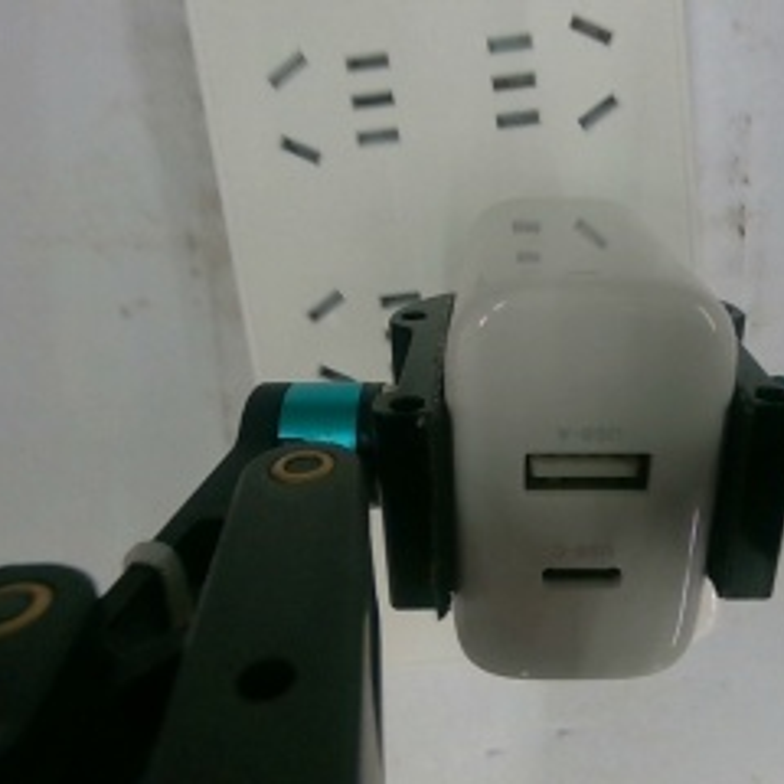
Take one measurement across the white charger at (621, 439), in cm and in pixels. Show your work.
Real span ~ 3.2 cm
Edge pixels: (455, 439), (720, 439)
Span in pixels = 720 - 455 = 265 px
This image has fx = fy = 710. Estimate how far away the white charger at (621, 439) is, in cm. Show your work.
Distance from the camera = focal length * real span / span in pixels = 710 * 3.2 / 265 = 8.6 cm
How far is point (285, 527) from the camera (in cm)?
6.7
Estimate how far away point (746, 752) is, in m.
0.181
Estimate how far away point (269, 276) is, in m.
0.132
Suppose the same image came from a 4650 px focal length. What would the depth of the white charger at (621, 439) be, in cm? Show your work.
Distance from the camera = focal length * real span / span in pixels = 4650 * 3.2 / 265 = 56.2 cm
